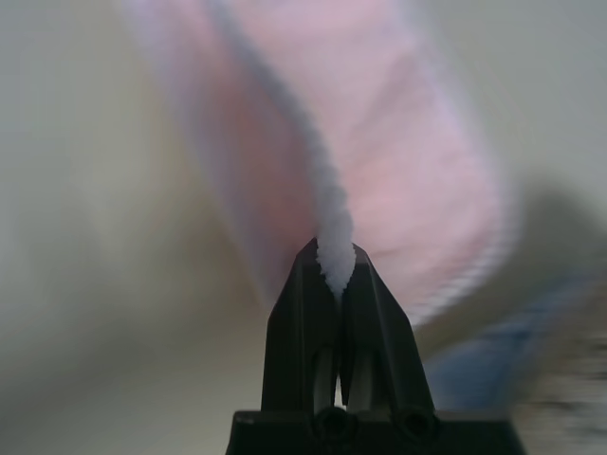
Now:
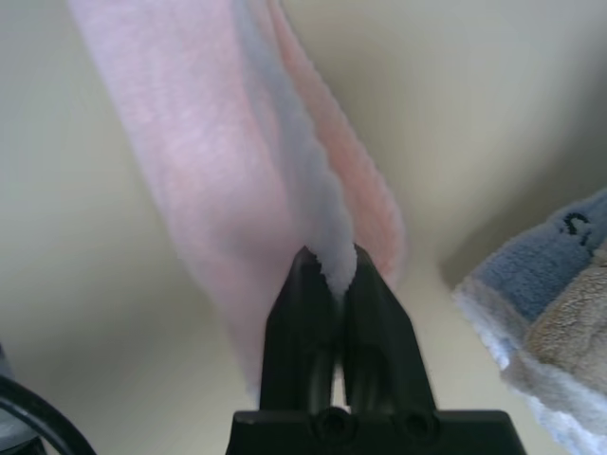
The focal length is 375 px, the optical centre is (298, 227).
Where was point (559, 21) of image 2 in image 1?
[517, 149]
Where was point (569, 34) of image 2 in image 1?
[523, 162]
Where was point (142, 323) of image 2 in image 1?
[34, 344]
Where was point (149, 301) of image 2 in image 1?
[52, 318]
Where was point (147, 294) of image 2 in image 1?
[52, 308]
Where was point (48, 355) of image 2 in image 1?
out of view
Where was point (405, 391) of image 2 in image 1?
on the gripper
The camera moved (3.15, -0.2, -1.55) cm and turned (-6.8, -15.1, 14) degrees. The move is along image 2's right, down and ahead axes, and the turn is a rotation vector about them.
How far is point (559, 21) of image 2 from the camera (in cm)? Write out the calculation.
Match in image 1: (517, 149)
Lens distortion: small
Without the rotation = (517, 149) rotated by (6.8, 15.1, -14) degrees = (651, -2)
Disparity in x = 651 - 559 = 92 px
Pixels from centre = 651 - 298 = 353 px
Depth = (focal length * move right - pixels from centre * move ahead) / disparity = (375 * 3.15 - 353 * (-1.55)) / 92 = (1181.25 - (-547.15)) / 92 = 1728.4 / 92 = 18.8 cm
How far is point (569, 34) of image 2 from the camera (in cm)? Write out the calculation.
Match in image 1: (523, 162)
Lens distortion: small
Without the rotation = (523, 162) rotated by (6.8, 15.1, -14) degrees = (663, 12)
Disparity in x = 663 - 569 = 94 px
Pixels from centre = 663 - 298 = 365 px
Depth = (focal length * move right - pixels from centre * move ahead) / disparity = (375 * 3.15 - 365 * (-1.55)) / 94 = (1181.25 - (-565.75)) / 94 = 1747 / 94 = 18.6 cm
